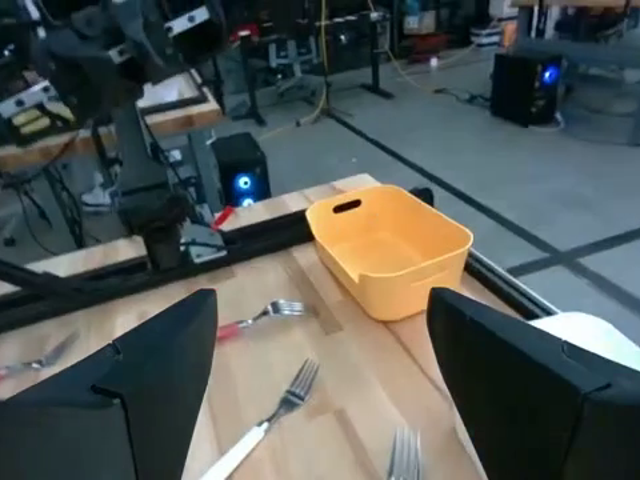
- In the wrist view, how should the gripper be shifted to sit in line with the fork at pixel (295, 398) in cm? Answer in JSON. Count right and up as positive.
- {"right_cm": -0.7, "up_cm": -24.6}
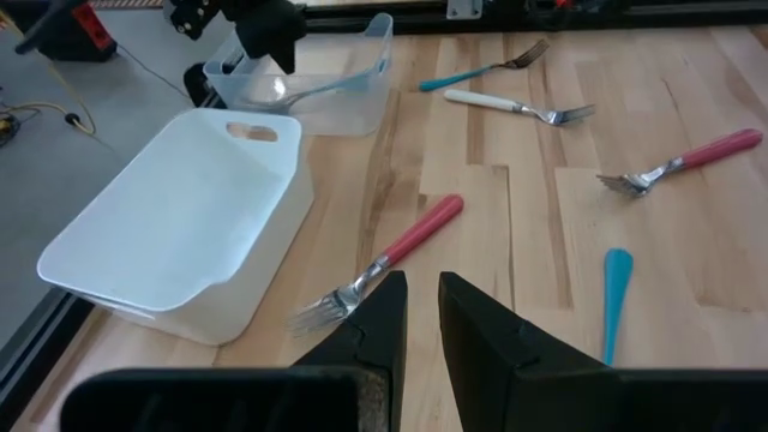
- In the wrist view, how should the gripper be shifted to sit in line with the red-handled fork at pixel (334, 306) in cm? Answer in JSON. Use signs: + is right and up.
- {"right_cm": -5.4, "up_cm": -11.8}
